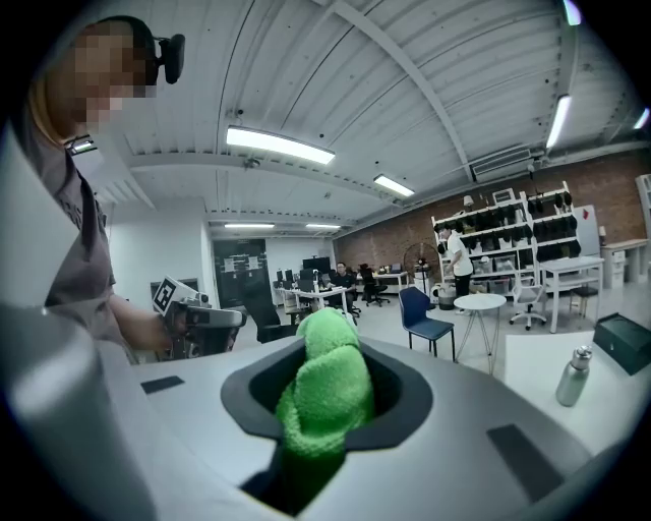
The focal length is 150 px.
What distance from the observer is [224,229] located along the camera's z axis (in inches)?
163.25

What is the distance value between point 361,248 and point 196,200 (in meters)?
5.18

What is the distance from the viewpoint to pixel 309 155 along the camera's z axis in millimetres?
1574

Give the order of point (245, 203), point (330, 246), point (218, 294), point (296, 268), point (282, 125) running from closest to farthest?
point (282, 125) → point (245, 203) → point (218, 294) → point (296, 268) → point (330, 246)

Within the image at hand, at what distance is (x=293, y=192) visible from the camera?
10.192ft

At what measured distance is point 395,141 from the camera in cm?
188.8

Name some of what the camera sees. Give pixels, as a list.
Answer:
- bottle (573, 378)
- cloth (326, 391)

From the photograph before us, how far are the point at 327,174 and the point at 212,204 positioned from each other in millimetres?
2532

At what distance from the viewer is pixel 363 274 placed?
4421 millimetres

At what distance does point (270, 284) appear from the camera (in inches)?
209.80

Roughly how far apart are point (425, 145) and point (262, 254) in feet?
18.27

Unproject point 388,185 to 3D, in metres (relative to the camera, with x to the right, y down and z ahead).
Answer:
(1.066, -1.374, 2.549)

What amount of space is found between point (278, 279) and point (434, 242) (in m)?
4.89

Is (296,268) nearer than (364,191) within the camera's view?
No

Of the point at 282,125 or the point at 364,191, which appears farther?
the point at 364,191

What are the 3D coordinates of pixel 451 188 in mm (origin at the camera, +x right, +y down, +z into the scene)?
(3085, -1836, 3099)

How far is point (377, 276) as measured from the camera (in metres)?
4.61

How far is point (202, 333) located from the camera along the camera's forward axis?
0.21 meters
